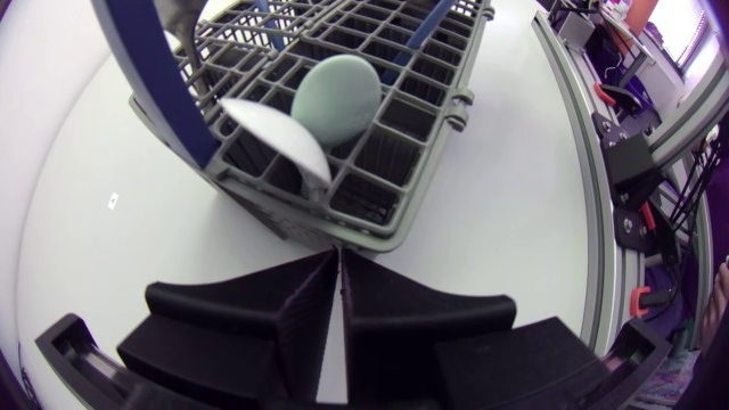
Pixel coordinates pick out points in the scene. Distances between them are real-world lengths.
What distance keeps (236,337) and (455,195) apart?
7.61 inches

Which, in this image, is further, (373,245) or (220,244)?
(220,244)

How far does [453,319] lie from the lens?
0.122 feet

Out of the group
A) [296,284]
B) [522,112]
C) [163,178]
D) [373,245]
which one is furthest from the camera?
[522,112]

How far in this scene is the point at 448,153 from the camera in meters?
0.216

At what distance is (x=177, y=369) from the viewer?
2.7 cm

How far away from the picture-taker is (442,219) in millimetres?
192

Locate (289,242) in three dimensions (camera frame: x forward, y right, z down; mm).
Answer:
(184, -47, 42)

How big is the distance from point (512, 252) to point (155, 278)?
30.6 cm

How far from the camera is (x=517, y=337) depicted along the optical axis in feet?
0.115

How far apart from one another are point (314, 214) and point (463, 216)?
0.464 feet

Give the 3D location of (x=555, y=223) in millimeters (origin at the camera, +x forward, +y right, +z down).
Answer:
(188, 191, 36)

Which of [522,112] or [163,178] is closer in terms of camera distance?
[163,178]

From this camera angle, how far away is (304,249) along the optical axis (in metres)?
0.182

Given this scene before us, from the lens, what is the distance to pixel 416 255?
0.593ft

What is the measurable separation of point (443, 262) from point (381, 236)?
110 mm

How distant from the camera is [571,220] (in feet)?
0.620

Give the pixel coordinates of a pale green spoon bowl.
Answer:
(336, 96)
